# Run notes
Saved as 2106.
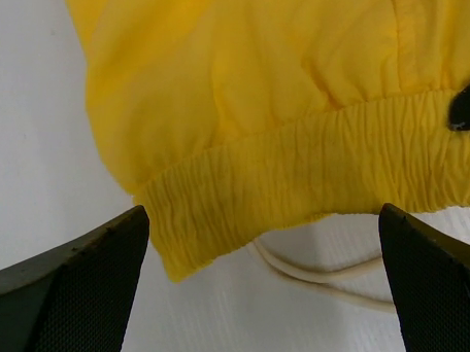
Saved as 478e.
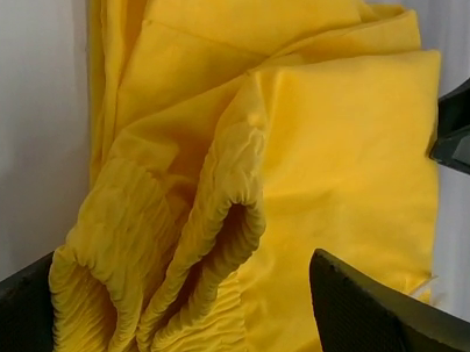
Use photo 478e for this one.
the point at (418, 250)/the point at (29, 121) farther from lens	The point at (418, 250).
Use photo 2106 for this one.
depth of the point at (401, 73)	16.0 centimetres.
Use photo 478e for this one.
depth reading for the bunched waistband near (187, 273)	14.2 centimetres.
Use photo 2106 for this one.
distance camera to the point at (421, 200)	15.7 centimetres.
